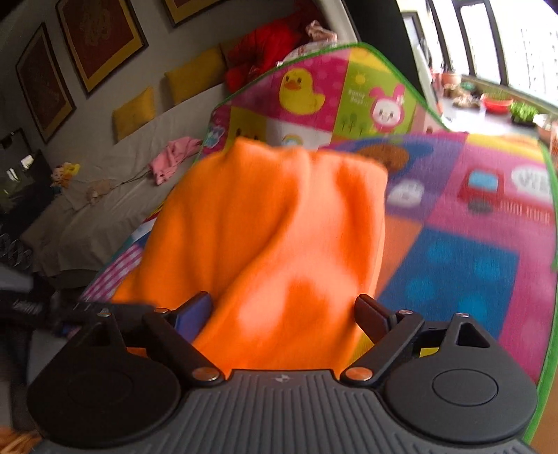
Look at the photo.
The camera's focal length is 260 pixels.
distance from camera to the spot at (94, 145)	161.7 cm.
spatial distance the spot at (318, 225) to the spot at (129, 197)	120.6 cm.
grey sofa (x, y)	(105, 210)
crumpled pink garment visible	True.
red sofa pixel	Not in this picture.
